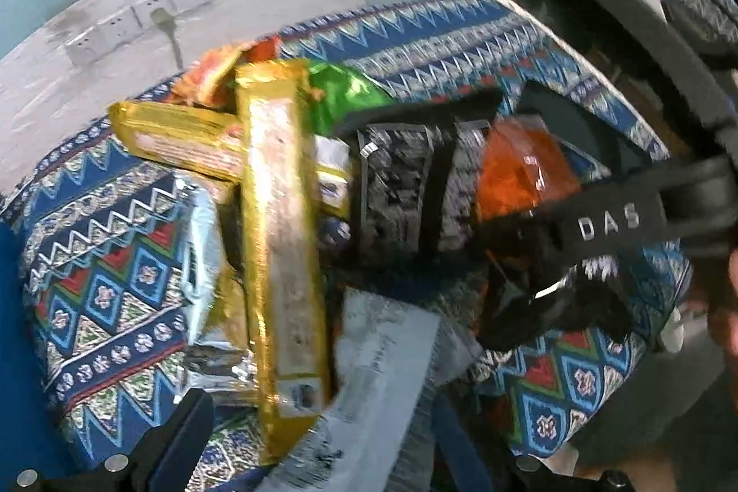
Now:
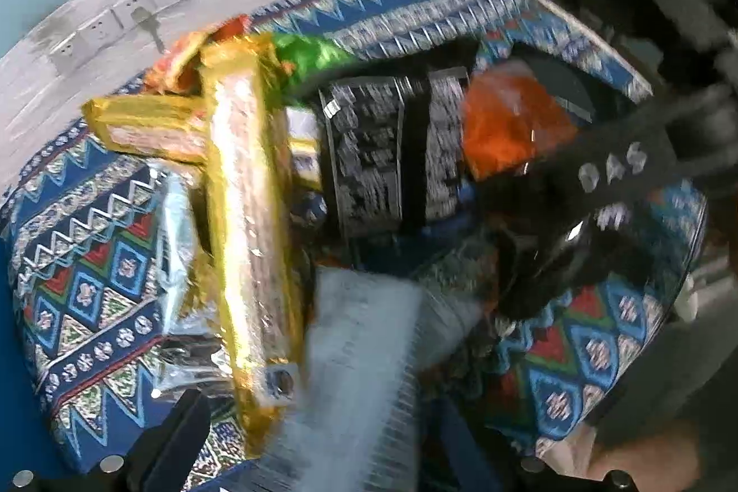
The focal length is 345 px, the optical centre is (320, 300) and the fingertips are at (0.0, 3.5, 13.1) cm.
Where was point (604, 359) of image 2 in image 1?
[590, 386]
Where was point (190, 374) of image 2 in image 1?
[212, 383]
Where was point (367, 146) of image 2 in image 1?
[394, 184]
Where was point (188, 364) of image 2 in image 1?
[211, 373]
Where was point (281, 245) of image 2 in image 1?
[310, 269]
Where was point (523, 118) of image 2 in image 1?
[532, 167]
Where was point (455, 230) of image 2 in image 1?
[462, 264]
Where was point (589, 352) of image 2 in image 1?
[577, 380]
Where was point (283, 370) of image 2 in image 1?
[307, 385]
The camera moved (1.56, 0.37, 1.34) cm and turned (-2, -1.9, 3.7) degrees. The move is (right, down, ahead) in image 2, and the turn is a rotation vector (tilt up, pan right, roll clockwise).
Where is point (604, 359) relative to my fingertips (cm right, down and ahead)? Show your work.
Same point in image 1: (590, 386)
Lens distortion: too large to triangulate
Depth ~ 12.6 cm
Right of the camera ~ 14.1 cm
Down from the camera ~ 2.9 cm
Offset = (right, down, depth) - fingertips = (14.1, 2.9, 12.6) - (0.0, 3.5, 13.1) = (14.1, -0.6, -0.5) cm
If I closed now, would that point be between the fingertips? no
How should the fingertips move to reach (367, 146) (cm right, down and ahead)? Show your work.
Same point in image 1: (394, 184)
Lens distortion: small
With the camera's turn undone = (394, 184) rotated by (2, 1.9, -3.7) degrees = (399, 164)
Disparity in x = 399 - 367 = 32 px
Pixels from centre = 399 - 320 = 79 px
Depth = (focal length * move right - pixels from centre * move ahead) / disparity = (345 * 1.56 - 79 * 1.34) / 32 = (538.2 - 105.86) / 32 = 432.34 / 32 = 13.5 cm
Right of the camera ~ 2.0 cm
Down from the camera ~ -6.6 cm
Offset = (right, down, depth) - fingertips = (2.0, -6.6, 13.5) - (0.0, 3.5, 13.1) = (2.0, -10.1, 0.4) cm
If I closed now, would that point be between the fingertips? no
